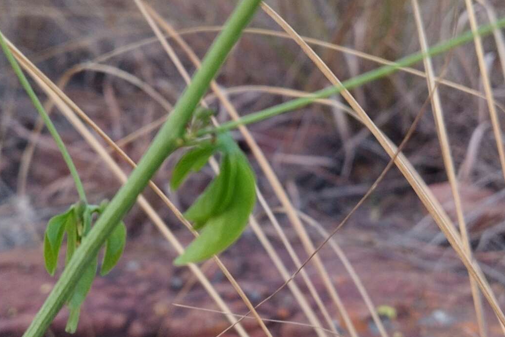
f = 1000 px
Width across the young green leaf at (222,208), please. Answer: About 1.1 centimetres
Give me the range from the camera to the green tendril at (2,42). Answer: About 23.3 centimetres
